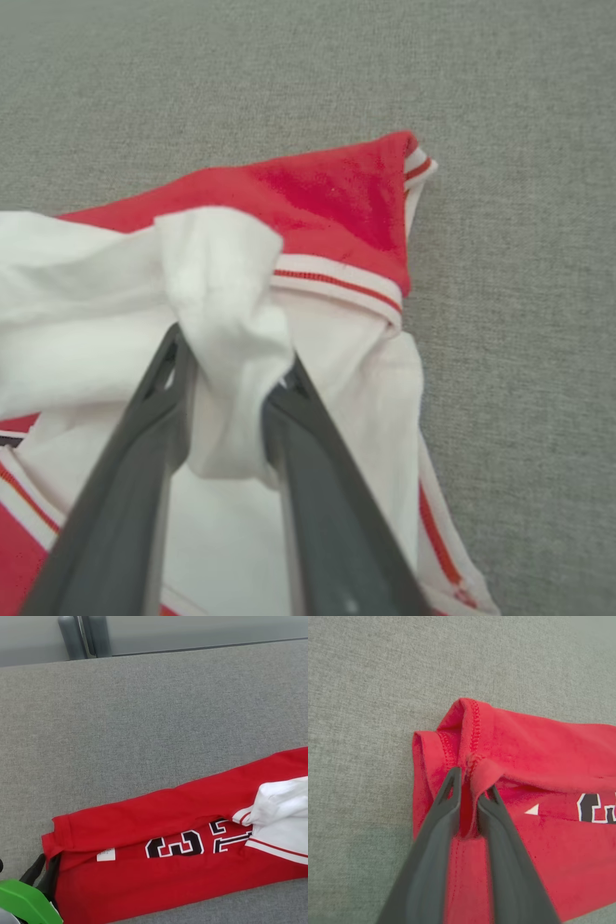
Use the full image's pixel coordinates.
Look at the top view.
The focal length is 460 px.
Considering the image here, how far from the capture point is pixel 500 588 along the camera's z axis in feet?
0.462

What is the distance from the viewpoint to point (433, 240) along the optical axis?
0.594 ft

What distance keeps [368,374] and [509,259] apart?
0.235 feet

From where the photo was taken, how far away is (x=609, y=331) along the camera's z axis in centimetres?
16.5

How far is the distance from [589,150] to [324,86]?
0.355ft

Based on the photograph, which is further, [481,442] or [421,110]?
[421,110]

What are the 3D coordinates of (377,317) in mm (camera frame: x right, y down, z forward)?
(20, 3, 141)

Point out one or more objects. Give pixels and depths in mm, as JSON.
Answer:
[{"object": "crumpled white sleeve", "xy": [60, 306], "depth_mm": 108}]

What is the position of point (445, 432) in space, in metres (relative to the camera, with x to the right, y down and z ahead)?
(0.041, 0.038, 0.156)

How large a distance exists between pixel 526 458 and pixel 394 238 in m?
0.076

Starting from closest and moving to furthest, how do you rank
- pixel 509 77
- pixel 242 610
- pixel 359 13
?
pixel 242 610 < pixel 509 77 < pixel 359 13

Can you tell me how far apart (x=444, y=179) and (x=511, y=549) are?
0.127 metres

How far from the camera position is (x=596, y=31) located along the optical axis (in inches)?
8.66

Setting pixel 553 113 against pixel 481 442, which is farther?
pixel 553 113

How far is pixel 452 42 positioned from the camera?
0.732ft

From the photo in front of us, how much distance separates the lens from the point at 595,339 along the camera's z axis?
165mm

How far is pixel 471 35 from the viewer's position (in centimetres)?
22.4

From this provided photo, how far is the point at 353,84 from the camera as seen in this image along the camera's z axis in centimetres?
21.7
